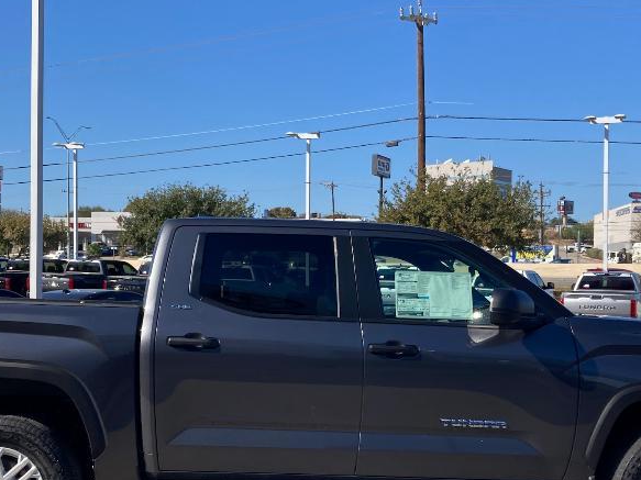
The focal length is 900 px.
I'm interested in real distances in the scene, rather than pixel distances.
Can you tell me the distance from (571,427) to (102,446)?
2.66m

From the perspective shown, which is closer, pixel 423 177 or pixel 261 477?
pixel 261 477

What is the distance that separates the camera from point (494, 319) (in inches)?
198

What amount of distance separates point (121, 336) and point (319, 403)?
1181mm

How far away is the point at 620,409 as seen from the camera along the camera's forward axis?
5.09m

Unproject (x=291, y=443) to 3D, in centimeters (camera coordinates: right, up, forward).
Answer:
(-16, -115, 500)

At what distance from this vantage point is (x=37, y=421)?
5.25 meters

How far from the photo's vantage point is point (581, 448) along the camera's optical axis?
5097 millimetres

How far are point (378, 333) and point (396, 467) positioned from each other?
30.0 inches

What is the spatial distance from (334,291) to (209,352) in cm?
81

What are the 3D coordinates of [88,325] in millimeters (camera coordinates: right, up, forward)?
(-1317, -488, 5048)

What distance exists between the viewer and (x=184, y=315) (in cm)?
507

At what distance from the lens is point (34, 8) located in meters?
19.8

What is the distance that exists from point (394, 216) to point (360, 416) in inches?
1141

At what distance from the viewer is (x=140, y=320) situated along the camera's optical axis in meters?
5.10

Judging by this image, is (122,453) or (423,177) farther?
(423,177)

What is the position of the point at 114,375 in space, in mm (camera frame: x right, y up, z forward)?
(-1156, -761, 4990)

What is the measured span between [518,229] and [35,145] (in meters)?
19.5

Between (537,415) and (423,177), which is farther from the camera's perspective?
(423,177)

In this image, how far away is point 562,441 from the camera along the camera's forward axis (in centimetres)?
508

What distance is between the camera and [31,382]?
5.14 metres
